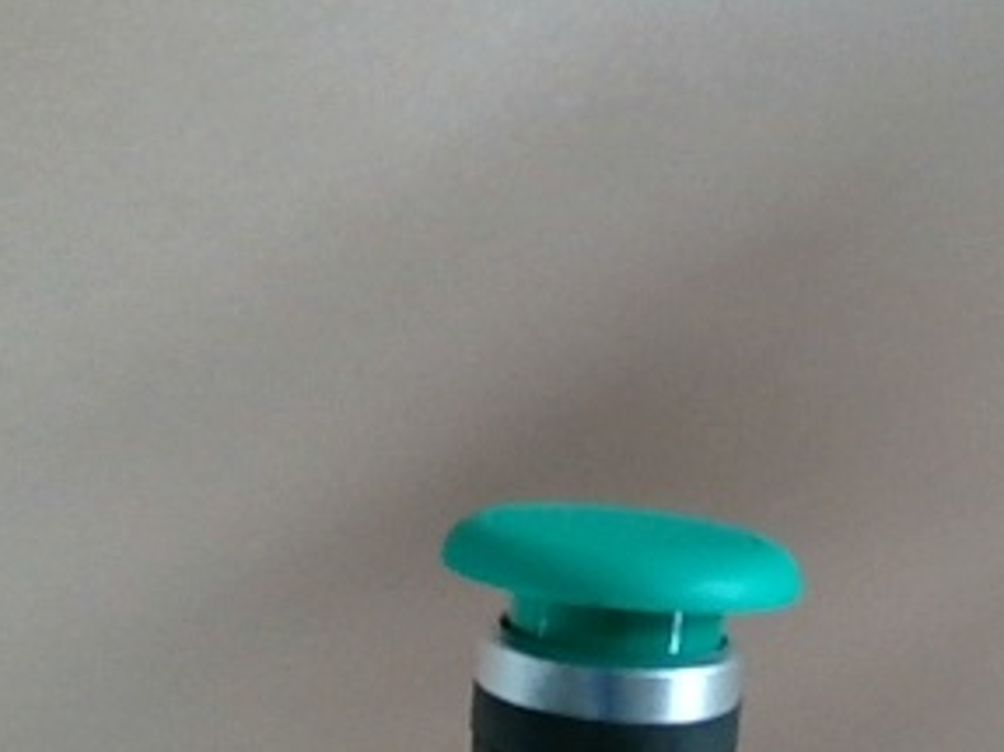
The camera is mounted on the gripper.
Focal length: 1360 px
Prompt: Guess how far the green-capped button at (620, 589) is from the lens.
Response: It's about 0.143 m away.

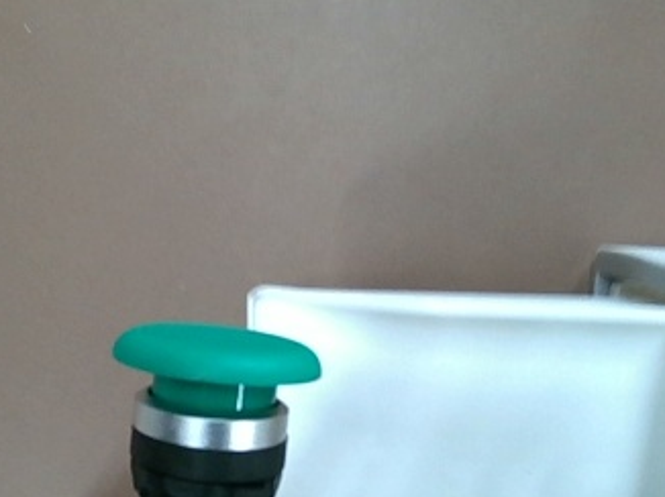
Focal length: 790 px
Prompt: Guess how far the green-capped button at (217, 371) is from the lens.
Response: It's about 0.142 m away.

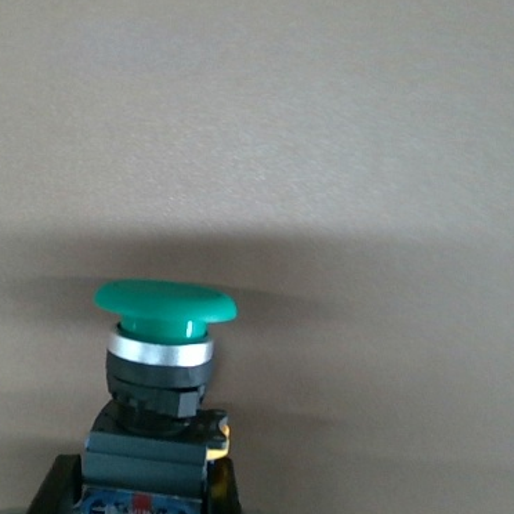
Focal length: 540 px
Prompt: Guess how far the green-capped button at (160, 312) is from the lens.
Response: It's about 0.142 m away.

